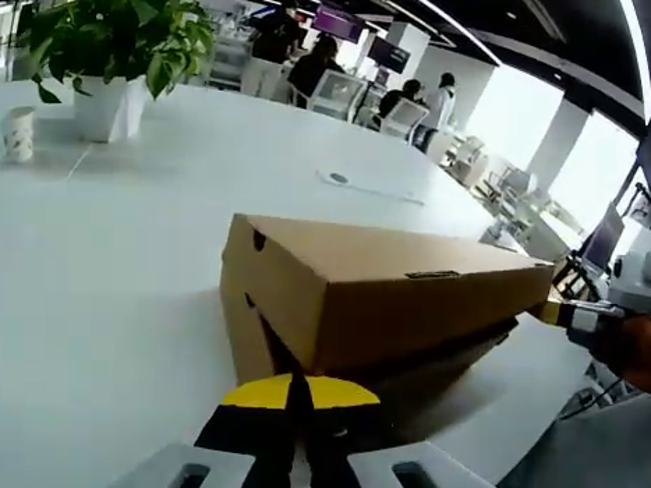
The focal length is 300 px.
Between the spot at pixel (188,27) and the spot at pixel (452,41), the one more in the foreground is the spot at pixel (188,27).
Between the spot at pixel (250,272) and the spot at pixel (151,73), the one more in the foreground is the spot at pixel (250,272).
Between the spot at pixel (410,127) and the spot at pixel (194,195), the one more in the foreground is the spot at pixel (194,195).
The spot at pixel (492,84) has a depth from the camera of 4.542 meters.
Straight-line distance, the spot at pixel (410,127) to the spot at pixel (492,84): 3.276 meters.
